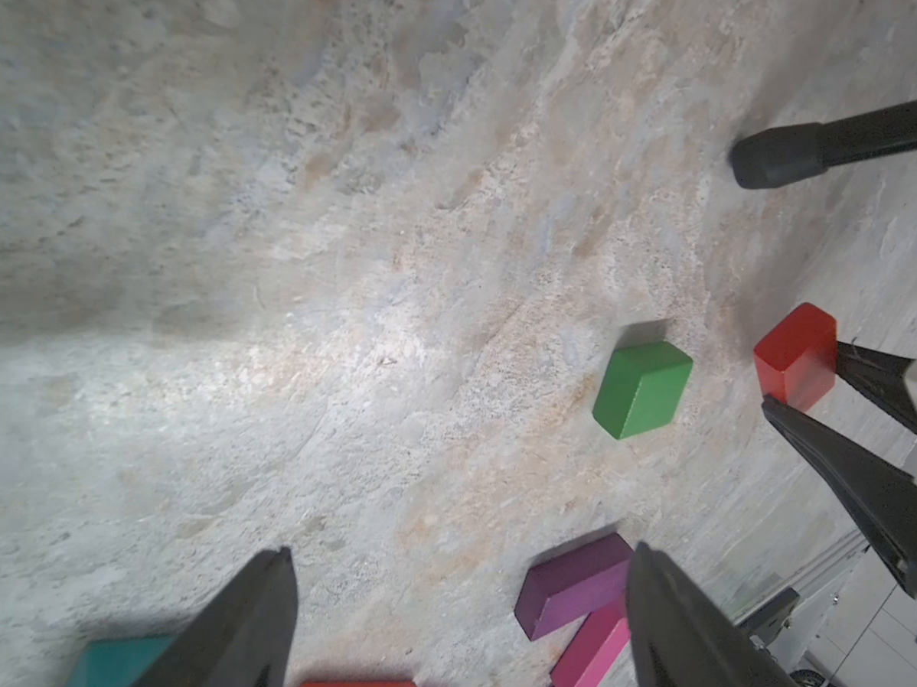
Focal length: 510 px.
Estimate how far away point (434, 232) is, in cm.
13.1
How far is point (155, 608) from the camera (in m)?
0.135
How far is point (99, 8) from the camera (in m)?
0.081
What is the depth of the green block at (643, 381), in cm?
18.4
